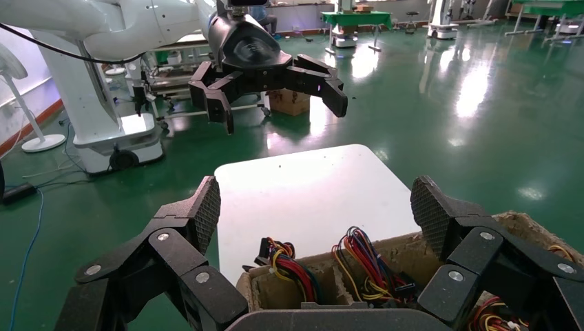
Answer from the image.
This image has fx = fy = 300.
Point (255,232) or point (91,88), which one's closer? Point (255,232) is the nearer one.
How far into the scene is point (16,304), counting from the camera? Roughly 1.51 metres.
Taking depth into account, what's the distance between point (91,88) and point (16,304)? Somewhere around 1.40 metres.
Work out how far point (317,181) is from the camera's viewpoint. Depth: 1.01 metres.
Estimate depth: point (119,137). It's 2.34 metres away.
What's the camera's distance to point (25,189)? Roughly 2.29 metres.
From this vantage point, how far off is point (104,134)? It's roughly 2.32 metres from the lens.
